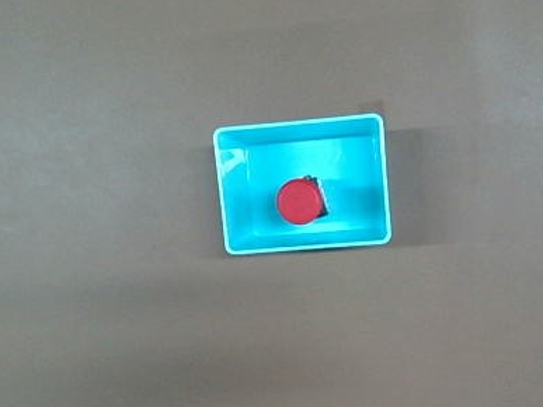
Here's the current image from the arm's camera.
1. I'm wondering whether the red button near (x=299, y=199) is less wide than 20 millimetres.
Nope.
